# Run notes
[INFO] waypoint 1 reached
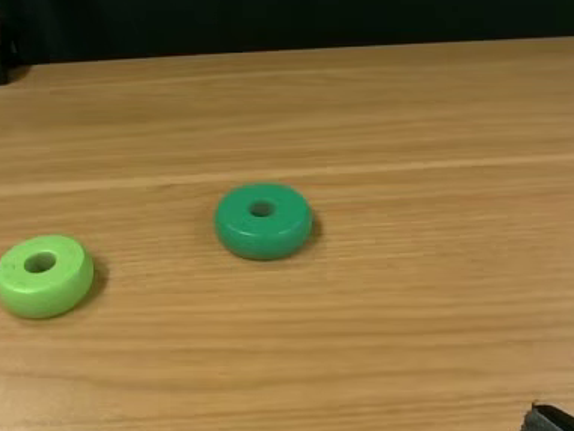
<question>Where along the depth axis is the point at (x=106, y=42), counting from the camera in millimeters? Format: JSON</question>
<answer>{"result_mm": 694}</answer>
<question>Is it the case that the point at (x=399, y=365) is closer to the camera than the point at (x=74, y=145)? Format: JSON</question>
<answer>{"result": true}</answer>
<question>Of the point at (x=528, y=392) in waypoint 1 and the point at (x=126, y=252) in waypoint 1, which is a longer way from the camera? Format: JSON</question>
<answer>{"result": "point at (x=126, y=252) in waypoint 1"}</answer>
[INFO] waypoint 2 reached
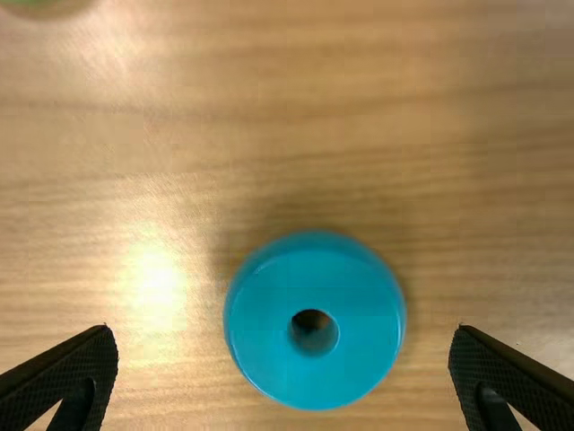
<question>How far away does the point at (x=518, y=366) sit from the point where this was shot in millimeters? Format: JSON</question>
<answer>{"result_mm": 68}</answer>
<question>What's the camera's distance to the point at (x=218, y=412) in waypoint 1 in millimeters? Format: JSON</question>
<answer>{"result_mm": 260}</answer>
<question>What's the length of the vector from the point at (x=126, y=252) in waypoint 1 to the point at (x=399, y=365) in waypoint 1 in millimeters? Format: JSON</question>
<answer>{"result_mm": 171}</answer>
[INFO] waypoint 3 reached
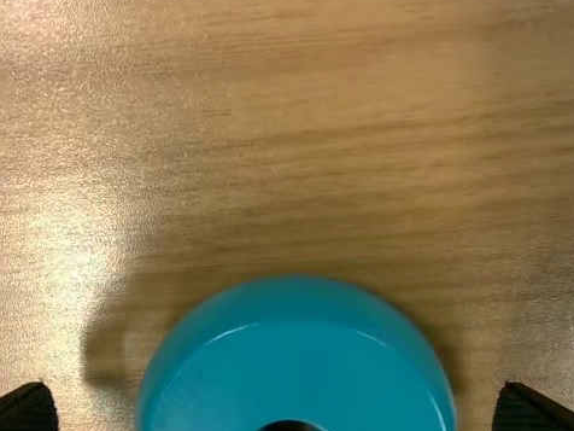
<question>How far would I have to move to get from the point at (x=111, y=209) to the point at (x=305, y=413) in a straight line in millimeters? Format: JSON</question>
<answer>{"result_mm": 57}</answer>
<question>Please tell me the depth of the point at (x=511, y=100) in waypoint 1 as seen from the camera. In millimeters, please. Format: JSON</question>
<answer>{"result_mm": 511}</answer>
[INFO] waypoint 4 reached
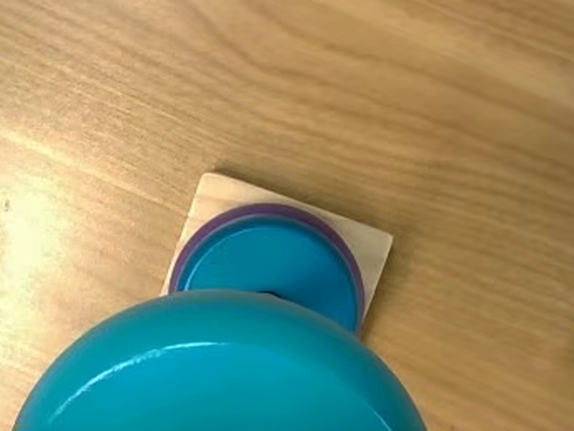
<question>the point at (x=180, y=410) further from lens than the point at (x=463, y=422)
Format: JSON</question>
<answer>{"result": false}</answer>
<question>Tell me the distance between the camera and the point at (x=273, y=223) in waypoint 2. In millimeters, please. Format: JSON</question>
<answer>{"result_mm": 132}</answer>
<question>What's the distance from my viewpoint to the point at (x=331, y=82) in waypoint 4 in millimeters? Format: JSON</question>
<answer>{"result_mm": 287}</answer>
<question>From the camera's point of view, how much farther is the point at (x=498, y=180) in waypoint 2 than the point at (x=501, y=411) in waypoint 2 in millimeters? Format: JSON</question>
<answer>{"result_mm": 45}</answer>
